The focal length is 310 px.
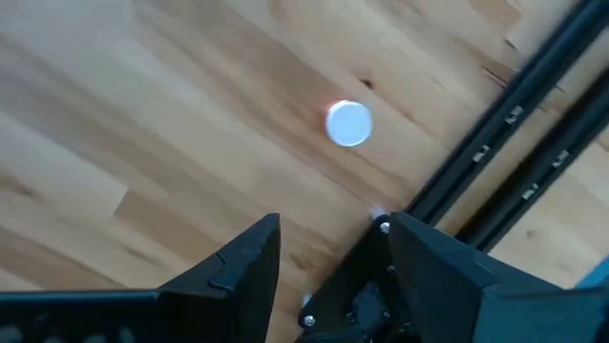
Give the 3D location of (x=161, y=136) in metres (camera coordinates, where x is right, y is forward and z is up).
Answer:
(-0.119, 0.245, 0.028)

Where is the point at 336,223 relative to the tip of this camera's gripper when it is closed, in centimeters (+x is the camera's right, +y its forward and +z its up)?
(1.2, 16.4, -2.7)

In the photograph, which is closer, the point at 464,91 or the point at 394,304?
the point at 394,304

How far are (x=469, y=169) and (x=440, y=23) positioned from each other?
115mm

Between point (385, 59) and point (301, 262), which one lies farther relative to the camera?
point (301, 262)

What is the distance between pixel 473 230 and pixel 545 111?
11.3 centimetres

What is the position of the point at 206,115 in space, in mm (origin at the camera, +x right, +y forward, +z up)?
(-82, 243, 44)

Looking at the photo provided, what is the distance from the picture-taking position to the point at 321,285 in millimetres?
290

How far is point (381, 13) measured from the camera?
0.228 metres

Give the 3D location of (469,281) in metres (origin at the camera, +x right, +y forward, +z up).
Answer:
(0.033, 0.063, -0.022)

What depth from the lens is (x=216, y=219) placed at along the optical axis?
0.267 m

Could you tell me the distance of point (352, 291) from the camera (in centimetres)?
26.4

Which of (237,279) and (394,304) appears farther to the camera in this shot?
(394,304)

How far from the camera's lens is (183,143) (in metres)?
0.248

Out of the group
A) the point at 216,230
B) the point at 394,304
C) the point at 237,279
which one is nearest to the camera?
the point at 237,279

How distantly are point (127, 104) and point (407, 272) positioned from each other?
0.785 ft

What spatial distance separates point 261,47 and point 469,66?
163 millimetres

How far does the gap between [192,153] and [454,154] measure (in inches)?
8.45

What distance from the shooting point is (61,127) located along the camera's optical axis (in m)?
0.240

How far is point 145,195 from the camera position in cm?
25.8

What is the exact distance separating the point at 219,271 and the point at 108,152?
0.235 m

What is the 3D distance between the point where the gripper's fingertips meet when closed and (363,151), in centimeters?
15.5

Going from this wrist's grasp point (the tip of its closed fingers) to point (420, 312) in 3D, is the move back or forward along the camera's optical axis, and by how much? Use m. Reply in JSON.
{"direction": "back", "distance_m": 0.025}

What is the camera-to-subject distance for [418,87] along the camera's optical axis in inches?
9.59

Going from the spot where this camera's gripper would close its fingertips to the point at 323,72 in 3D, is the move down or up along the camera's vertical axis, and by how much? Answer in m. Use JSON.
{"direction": "up", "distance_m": 0.095}

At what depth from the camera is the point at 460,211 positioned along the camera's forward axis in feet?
0.896

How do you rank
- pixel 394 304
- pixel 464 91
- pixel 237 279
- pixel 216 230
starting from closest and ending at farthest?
pixel 237 279 → pixel 394 304 → pixel 464 91 → pixel 216 230
